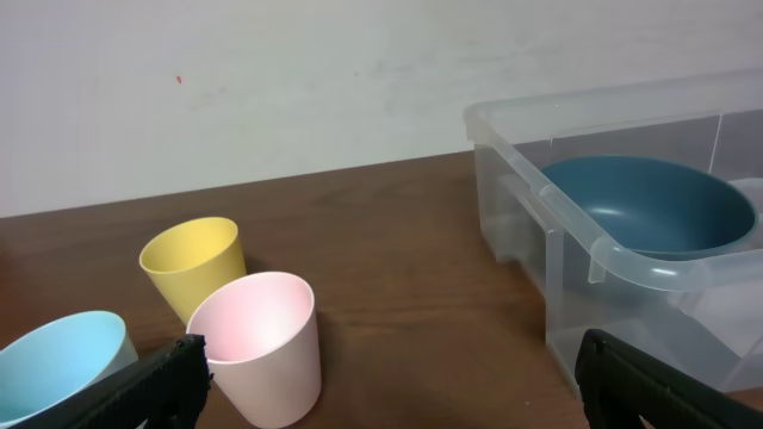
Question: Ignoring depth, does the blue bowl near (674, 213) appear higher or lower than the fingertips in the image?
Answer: higher

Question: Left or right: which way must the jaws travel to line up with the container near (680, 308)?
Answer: right

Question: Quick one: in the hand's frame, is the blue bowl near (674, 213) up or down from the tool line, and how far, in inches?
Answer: down: 3.1 inches

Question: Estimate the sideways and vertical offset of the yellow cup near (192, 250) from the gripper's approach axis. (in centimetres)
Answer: left: 17.0 centimetres, down: 10.7 centimetres

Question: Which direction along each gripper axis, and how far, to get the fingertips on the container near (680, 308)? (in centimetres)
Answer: right: 14.4 centimetres, down: 5.0 centimetres, forward: 7.7 centimetres

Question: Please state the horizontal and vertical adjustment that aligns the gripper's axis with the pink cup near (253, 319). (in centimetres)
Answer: left: 9.3 centimetres, down: 11.7 centimetres

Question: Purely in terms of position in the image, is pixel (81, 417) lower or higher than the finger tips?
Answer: lower

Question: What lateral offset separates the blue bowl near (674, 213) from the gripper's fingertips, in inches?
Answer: right: 10.3 inches

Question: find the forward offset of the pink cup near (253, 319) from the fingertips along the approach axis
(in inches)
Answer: 5.7 inches

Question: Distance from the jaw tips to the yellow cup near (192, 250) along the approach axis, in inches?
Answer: 8.8 inches

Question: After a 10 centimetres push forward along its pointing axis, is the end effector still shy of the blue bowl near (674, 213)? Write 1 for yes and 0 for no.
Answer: 1

